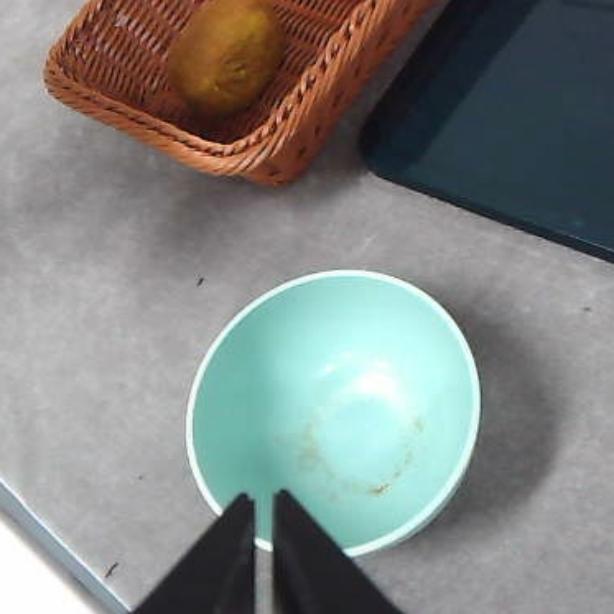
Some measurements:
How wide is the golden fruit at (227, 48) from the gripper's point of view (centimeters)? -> 5.6 centimeters wide.
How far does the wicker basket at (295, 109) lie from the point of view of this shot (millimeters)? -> About 355 millimeters.
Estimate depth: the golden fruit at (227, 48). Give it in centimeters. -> I'd say 41.0 centimeters.
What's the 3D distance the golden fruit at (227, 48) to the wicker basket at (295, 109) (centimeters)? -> 8.2 centimeters
